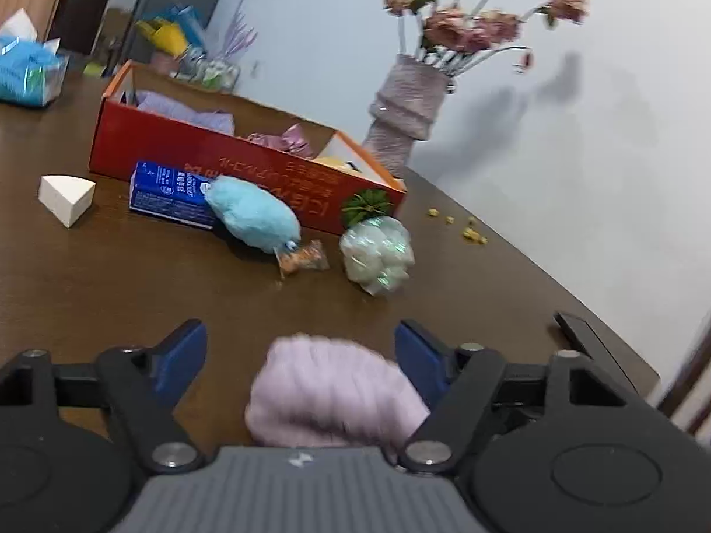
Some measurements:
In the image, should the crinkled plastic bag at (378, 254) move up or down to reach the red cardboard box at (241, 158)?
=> up
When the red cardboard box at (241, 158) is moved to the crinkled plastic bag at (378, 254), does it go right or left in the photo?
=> right
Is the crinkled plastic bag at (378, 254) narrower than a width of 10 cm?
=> yes
